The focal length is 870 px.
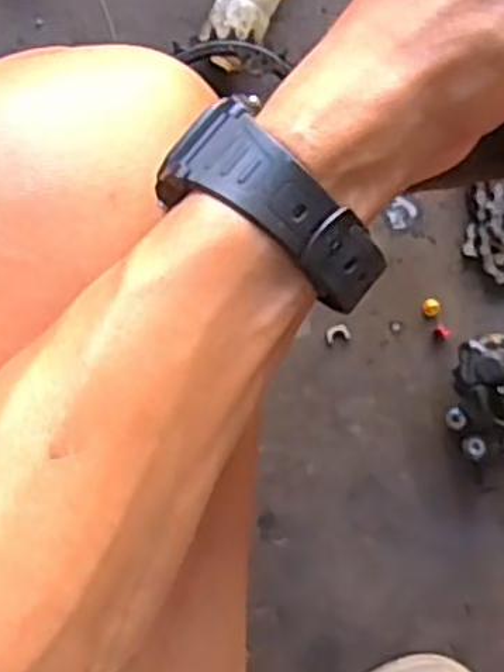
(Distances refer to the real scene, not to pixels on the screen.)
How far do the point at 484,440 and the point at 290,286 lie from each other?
0.448 m

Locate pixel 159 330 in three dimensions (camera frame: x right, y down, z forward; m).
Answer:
(-0.023, -0.001, 0.215)

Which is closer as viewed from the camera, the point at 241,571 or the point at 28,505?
the point at 28,505

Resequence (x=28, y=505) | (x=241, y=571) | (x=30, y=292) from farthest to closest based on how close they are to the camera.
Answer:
1. (x=241, y=571)
2. (x=30, y=292)
3. (x=28, y=505)

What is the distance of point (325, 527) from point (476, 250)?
23.6 centimetres

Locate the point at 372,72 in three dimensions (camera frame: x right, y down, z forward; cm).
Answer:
(3.0, -6.7, 22.0)

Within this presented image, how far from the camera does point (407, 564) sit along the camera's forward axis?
2.209ft

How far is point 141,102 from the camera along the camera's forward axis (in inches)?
11.10

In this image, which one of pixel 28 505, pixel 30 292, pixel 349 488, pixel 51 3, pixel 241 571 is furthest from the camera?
pixel 349 488

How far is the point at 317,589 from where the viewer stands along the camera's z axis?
0.662 meters

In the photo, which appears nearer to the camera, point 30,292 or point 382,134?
point 382,134

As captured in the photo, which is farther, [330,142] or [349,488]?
[349,488]

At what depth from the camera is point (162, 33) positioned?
23.90 inches

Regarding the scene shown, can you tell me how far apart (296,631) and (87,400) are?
50.3 centimetres

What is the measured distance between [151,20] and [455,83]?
43.1 centimetres

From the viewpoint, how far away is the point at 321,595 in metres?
0.663

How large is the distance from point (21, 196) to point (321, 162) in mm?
96

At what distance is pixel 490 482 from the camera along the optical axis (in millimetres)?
664

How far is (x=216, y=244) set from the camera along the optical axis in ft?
0.717

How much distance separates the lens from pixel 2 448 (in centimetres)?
20.9

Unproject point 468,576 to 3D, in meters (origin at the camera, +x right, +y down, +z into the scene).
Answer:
(0.168, 0.188, 0.684)

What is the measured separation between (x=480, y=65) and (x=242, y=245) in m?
0.076

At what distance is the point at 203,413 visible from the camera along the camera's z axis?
226 millimetres
